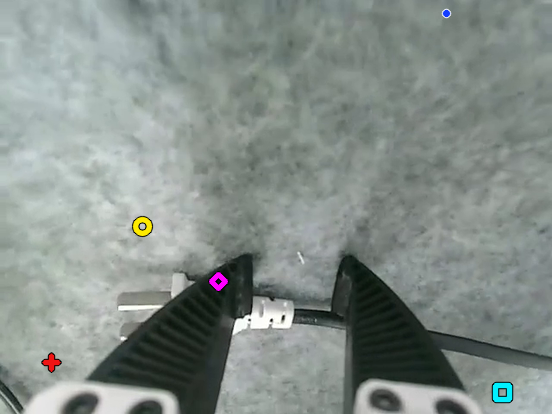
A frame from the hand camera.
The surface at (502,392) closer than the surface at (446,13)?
no
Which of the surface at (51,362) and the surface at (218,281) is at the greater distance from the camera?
the surface at (51,362)
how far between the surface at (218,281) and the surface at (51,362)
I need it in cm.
around 8.3 cm
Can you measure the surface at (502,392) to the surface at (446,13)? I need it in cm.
around 15.1 cm
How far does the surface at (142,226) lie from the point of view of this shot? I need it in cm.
around 11.1 cm
